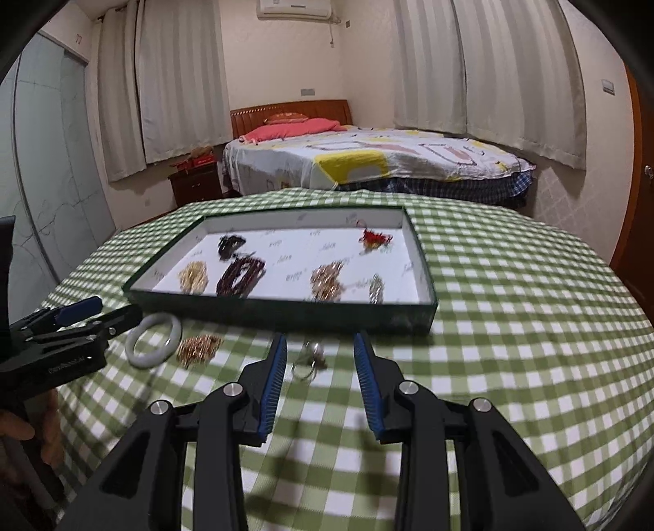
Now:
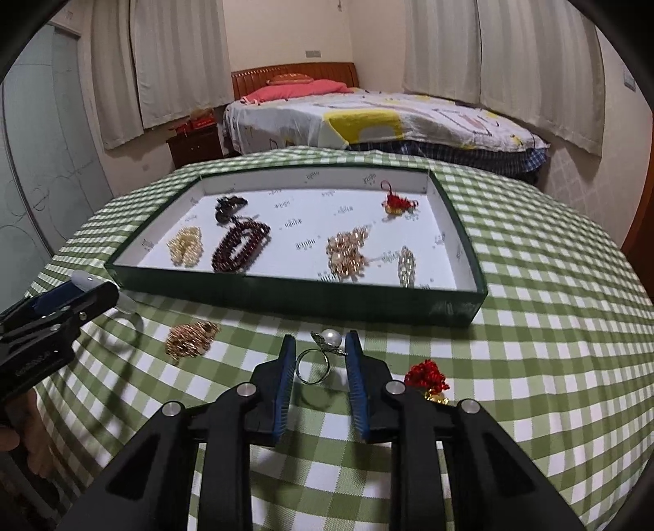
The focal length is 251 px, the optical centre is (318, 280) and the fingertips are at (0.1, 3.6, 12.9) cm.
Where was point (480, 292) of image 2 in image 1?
[432, 304]
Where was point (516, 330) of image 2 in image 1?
[474, 336]
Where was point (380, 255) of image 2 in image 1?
[355, 282]
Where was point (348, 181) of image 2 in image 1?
[332, 221]
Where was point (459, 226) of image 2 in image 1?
[421, 253]
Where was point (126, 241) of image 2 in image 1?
[140, 271]
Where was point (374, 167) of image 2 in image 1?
[356, 207]
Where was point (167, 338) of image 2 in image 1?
[179, 347]
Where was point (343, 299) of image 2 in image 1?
[322, 315]
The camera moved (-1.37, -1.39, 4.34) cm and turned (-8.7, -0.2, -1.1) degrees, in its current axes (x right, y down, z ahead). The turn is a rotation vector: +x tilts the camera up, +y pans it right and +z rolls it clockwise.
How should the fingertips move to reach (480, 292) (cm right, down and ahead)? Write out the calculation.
In image 1: (432, 304)
Lens distortion: too large to triangulate
Estimated depth ≈ 12.4 cm
Right of the camera ≈ 9.4 cm
Down from the camera ≈ 0.7 cm
From the fingertips = (right, down, depth) − fingertips = (9.4, 0.7, 12.4) − (0.1, 3.6, 12.9) = (9.3, -2.9, -0.5) cm
Between the fingers? no
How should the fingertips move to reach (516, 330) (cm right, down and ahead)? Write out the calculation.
In image 1: (474, 336)
Lens distortion: too large to triangulate
Estimated depth ≈ 13.9 cm
Right of the camera ≈ 14.5 cm
Down from the camera ≈ 3.7 cm
From the fingertips = (right, down, depth) − fingertips = (14.5, 3.7, 13.9) − (0.1, 3.6, 12.9) = (14.4, 0.1, 1.0) cm
Between the fingers? no
